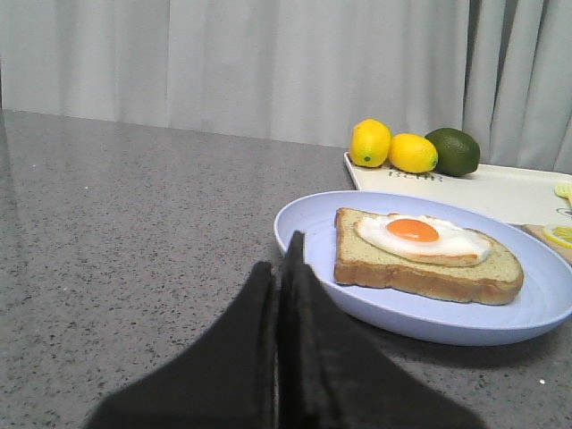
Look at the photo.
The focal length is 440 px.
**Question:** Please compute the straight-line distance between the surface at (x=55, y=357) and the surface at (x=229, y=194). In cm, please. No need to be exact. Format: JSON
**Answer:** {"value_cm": 28}

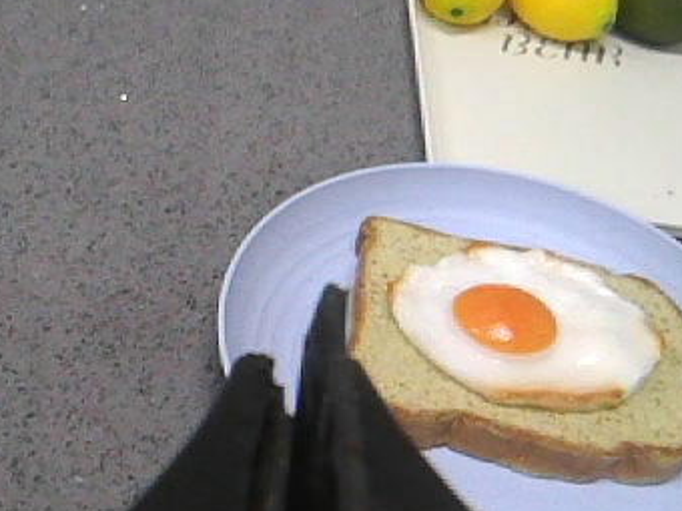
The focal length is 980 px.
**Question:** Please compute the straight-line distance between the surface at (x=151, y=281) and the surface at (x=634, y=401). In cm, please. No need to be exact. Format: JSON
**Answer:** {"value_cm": 20}

